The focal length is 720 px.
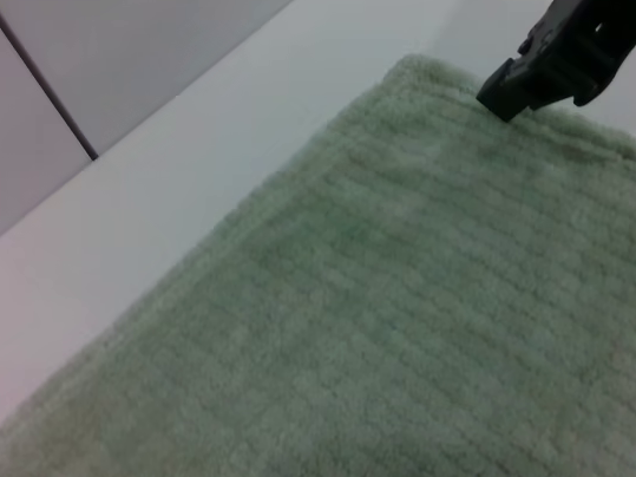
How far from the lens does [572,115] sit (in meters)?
0.340

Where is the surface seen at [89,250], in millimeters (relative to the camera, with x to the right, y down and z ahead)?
(-117, 6, 369)

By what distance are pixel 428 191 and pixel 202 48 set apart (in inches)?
6.75

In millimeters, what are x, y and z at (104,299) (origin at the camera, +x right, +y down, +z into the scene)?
(-103, 29, 347)

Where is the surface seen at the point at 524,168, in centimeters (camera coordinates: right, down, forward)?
(9.5, -3.2, 33.2)

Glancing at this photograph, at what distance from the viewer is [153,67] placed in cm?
40.5

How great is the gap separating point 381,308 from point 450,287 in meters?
0.030

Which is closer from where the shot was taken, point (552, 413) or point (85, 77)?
point (552, 413)

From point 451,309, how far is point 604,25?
0.410 ft

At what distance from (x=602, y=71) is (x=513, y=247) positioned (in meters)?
0.079

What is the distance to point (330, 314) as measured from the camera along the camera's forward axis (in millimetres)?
310

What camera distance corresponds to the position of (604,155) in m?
0.325

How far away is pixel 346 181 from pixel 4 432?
0.189 meters

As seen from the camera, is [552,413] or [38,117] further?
[38,117]

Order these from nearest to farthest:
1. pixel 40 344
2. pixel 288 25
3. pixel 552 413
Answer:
pixel 552 413 < pixel 40 344 < pixel 288 25

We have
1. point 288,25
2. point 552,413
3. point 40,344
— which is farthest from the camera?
point 288,25

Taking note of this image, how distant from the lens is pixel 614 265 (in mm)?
295

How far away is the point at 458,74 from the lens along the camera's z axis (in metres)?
0.371

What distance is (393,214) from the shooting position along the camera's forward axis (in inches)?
13.16

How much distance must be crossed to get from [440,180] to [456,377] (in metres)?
0.100

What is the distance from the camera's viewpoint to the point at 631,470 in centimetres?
24.9

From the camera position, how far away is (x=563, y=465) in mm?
255
